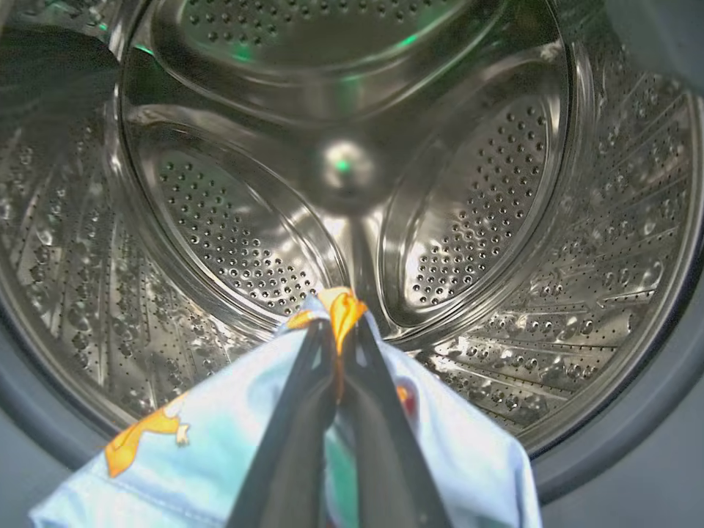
Is the drum at (x=233, y=242) further away from the camera than pixel (x=565, y=199)? Return a boolean.
True
Please report the distance between the lens and pixel (x=438, y=306). No need to be exact. Spell it out.
Forty-nine centimetres.
What's the camera's distance to pixel (x=529, y=191)? No need to be exact. Spell it out.
Forty-three centimetres.
If I'm looking through this camera, how far away is pixel (x=164, y=171)? No need to be exact. Spell it out.
Forty-four centimetres.
please estimate depth for pixel (x=22, y=375)
No need to be exact. Spell it out.
Seventeen centimetres.
what depth is pixel (x=372, y=206) at
No need to be exact. Spell it out.
Forty-three centimetres.
What's the camera depth reading for pixel (x=158, y=245)? No need to be exact. Spell it out.
Forty-five centimetres.
